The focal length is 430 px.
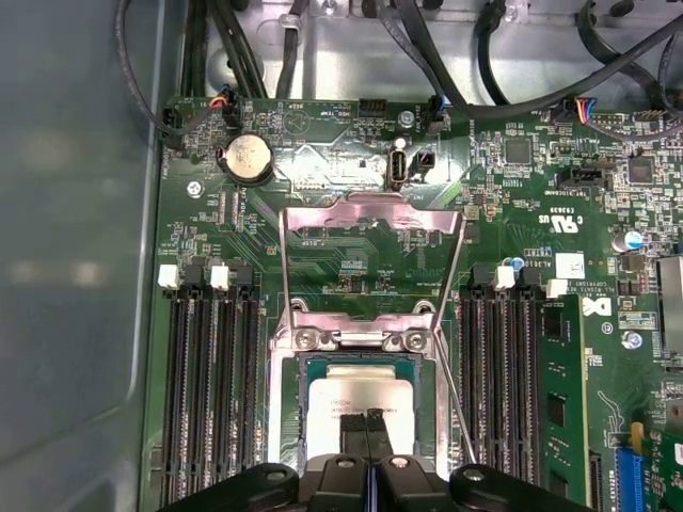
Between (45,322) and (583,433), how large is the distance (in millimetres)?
179

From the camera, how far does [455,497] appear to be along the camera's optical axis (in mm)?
99

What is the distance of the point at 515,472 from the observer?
17.6 cm

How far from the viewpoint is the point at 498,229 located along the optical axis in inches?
7.50

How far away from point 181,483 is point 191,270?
8.8 centimetres

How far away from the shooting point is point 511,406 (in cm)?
17.8

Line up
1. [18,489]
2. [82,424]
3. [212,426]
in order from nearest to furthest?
[18,489] → [82,424] → [212,426]

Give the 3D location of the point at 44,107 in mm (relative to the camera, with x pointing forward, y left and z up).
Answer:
(116, 82, 43)

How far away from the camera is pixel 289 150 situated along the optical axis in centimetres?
19.2

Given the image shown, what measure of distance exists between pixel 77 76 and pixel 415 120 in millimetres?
134

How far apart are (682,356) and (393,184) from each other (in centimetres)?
14.9

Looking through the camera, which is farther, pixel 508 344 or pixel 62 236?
pixel 508 344

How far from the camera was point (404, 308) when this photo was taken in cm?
18.5

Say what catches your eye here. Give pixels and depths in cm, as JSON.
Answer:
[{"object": "cpu", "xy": [343, 394], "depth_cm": 17.3}]

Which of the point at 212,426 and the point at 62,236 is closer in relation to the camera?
the point at 62,236

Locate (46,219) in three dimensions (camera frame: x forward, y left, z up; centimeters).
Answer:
(11.8, 8.3, 1.2)

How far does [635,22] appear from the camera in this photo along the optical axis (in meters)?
0.22

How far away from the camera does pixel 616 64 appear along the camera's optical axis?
0.601 ft
